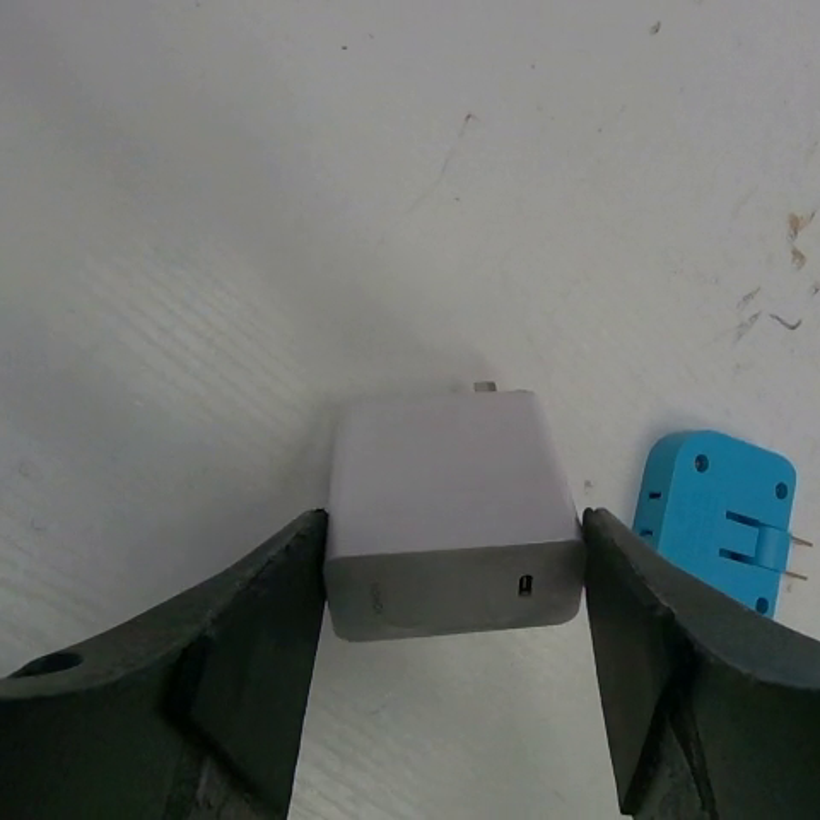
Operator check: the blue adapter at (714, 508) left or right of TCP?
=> Hmm, right.
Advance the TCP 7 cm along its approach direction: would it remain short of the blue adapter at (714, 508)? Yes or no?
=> No
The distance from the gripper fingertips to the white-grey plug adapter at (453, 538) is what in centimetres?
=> Around 1.5 cm to the white-grey plug adapter at (453, 538).
